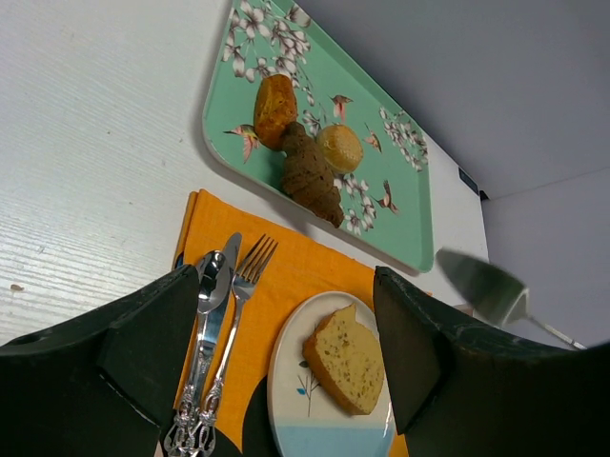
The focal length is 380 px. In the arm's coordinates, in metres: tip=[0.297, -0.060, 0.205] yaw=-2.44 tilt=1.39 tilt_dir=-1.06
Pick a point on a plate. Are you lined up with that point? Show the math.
Plate: at (310, 426)
Spot straight below the gripper: (108, 329)
Gap right in the picture ≈ 0.204 m
Gap up in the picture ≈ -0.070 m
Picture right, in the arm's axes = (cos(yaw), sin(yaw)) = (cos(-2.44), sin(-2.44)) = (-0.764, -0.645)
Picture up, in the arm's axes = (-sin(yaw), cos(yaw)) = (0.645, -0.764)
Move = gap right * picture right + gap up * picture up = 0.204 * (-0.764, -0.645) + (-0.070) * (0.645, -0.764) = (-0.201, -0.078) m
New position = tip + move = (0.297, -0.060) + (-0.201, -0.078) = (0.096, -0.138) m
Length of the move = sqrt((-0.201)^2 + (-0.078)^2) = 0.216 m
Lined up (within 0.02 m)? 0.216 >= 0.02, so no
